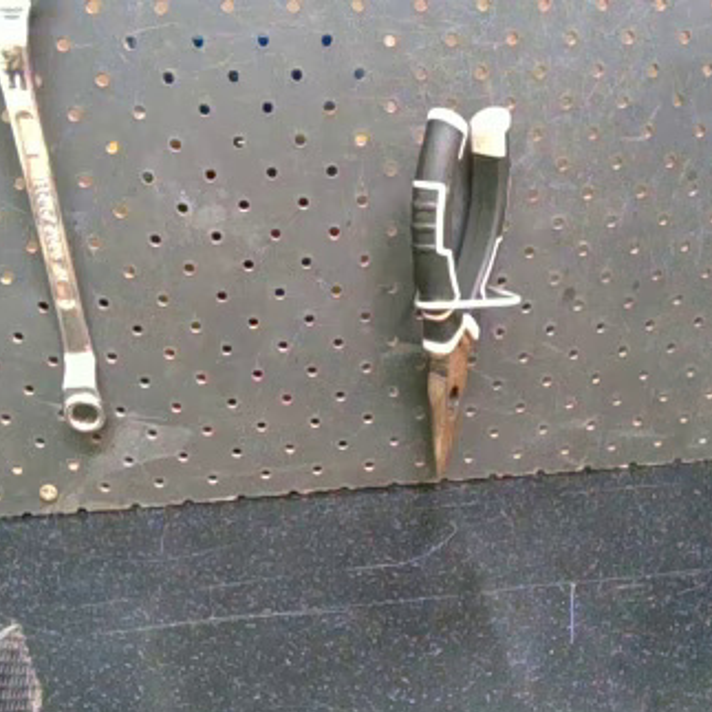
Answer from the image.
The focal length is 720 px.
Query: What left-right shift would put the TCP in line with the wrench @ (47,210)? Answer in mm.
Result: left: 142 mm
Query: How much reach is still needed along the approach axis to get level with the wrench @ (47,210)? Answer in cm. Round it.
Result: 21 cm
